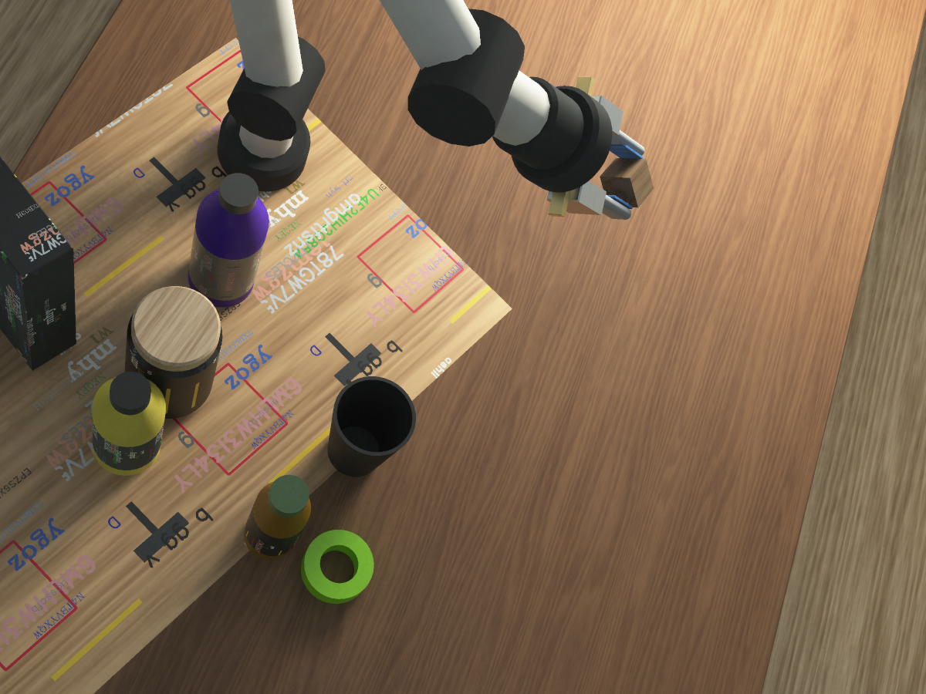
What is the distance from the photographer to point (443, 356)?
3.926ft

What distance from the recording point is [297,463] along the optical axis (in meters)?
1.123

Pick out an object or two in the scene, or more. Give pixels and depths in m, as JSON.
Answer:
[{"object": "cup", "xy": [369, 425], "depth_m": 1.138}]

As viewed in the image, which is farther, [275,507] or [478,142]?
[275,507]

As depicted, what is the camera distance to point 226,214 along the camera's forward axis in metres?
1.038

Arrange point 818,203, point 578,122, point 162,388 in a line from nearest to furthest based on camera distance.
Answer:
point 578,122 → point 162,388 → point 818,203

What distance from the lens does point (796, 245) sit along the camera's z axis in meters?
1.346

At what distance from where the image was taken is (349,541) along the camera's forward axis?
1089mm

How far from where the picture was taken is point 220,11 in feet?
4.192

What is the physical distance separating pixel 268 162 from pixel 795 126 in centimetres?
58.0

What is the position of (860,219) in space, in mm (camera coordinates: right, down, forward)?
(418, -134, 1380)

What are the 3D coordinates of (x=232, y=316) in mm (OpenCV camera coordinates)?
(-203, -27, 1160)

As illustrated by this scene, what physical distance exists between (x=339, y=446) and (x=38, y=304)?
0.258 meters

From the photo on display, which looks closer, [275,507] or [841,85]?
[275,507]

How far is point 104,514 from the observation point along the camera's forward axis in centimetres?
106.6

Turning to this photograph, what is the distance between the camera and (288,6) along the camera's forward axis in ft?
3.365

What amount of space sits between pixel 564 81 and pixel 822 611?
1.153 m

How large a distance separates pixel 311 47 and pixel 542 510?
1.475 ft
